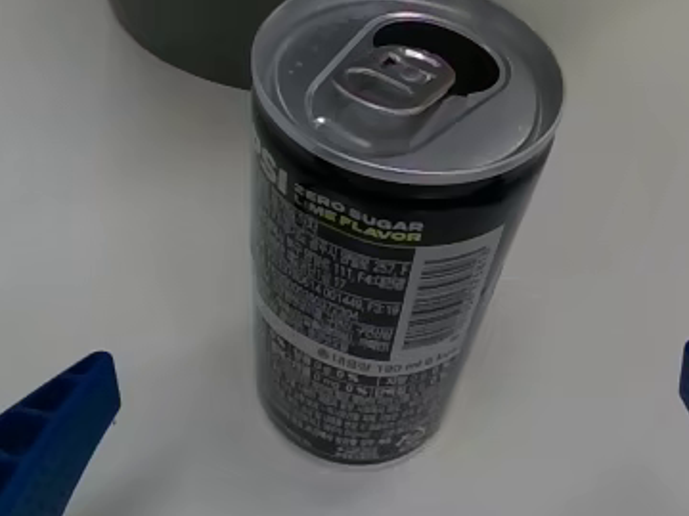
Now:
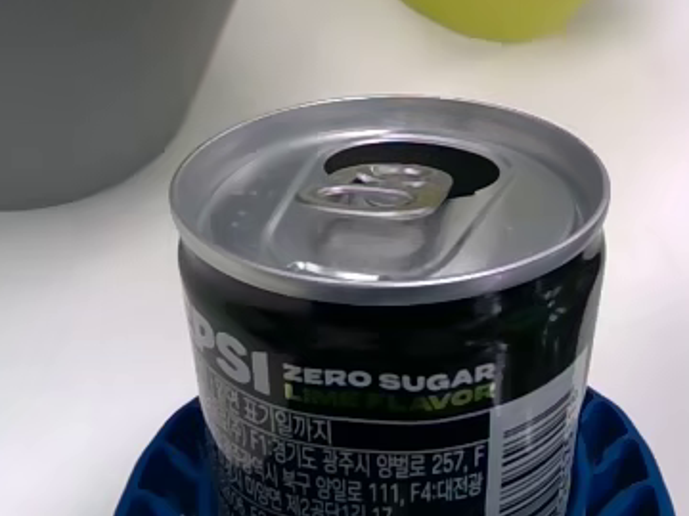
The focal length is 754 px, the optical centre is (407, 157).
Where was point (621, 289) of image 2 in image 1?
out of view
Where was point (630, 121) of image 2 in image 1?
out of view
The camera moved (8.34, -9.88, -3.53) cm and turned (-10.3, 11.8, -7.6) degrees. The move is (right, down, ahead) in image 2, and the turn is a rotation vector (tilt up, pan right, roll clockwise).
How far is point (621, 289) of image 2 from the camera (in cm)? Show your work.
Same point in image 1: out of view, so can't triangulate
Depth by eye ≈ 38.8 cm
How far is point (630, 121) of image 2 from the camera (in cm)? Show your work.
Same point in image 1: out of view, so can't triangulate
Depth by eye ≈ 46.1 cm
